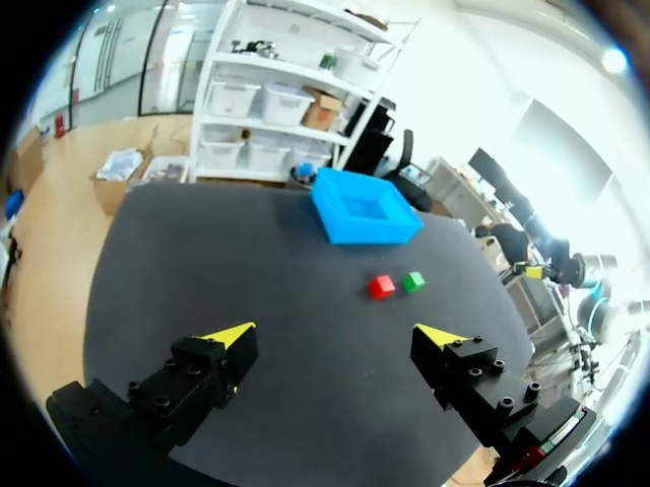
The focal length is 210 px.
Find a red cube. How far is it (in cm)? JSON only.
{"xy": [382, 288], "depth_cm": 35.3}
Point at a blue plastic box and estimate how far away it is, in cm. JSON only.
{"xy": [362, 208], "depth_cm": 54.1}
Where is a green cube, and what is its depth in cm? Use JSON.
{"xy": [413, 281], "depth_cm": 40.1}
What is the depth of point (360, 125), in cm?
136.7
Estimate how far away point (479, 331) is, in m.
0.433
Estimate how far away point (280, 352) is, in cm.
24.4
